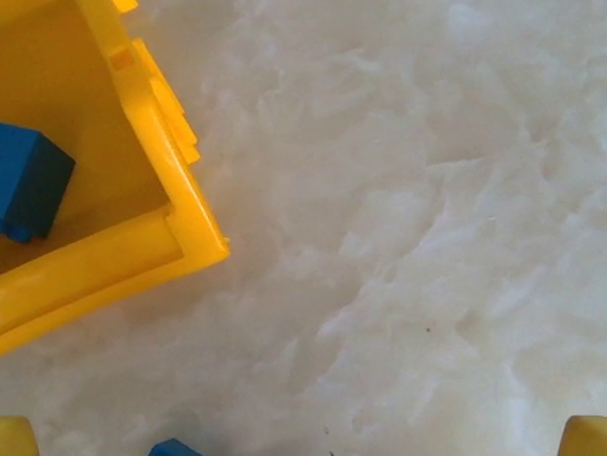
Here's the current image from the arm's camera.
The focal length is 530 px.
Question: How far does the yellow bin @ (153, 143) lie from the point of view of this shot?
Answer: It's roughly 0.166 metres from the lens.

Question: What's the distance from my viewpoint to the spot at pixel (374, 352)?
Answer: Somewhere near 0.210 metres.

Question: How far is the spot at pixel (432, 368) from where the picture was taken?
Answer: The depth is 0.206 metres.

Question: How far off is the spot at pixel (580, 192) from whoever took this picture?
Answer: The camera is 0.218 metres from the spot at pixel (580, 192).

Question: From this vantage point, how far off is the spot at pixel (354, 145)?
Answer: Estimated at 0.234 metres.

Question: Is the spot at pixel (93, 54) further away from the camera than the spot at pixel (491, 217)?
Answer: yep

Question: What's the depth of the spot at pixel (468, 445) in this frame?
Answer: Somewhere near 0.197 metres.

